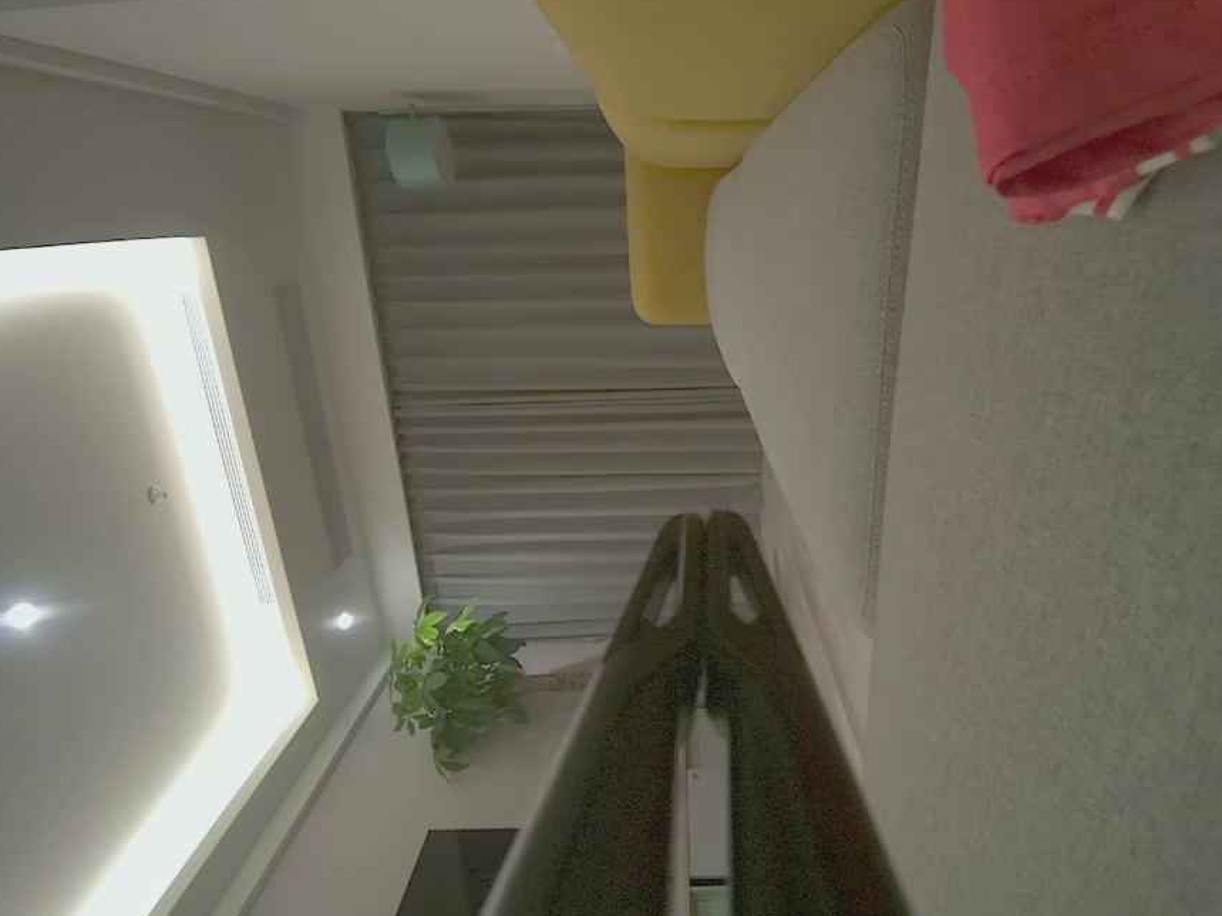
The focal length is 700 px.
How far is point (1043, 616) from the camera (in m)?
0.222
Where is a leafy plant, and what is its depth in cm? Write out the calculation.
Position in the image: (453, 669)
Endpoints: (397, 724), (508, 636)
Size in pixels = √((508 − 397)² + (724 − 636)²) = 142 px
True size ≈ 71.7 cm
Distance = focal length × true size / size in pixels = 700 × 71.7 / 142 = 353.5 cm
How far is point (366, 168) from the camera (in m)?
3.256
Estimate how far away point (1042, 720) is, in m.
0.223
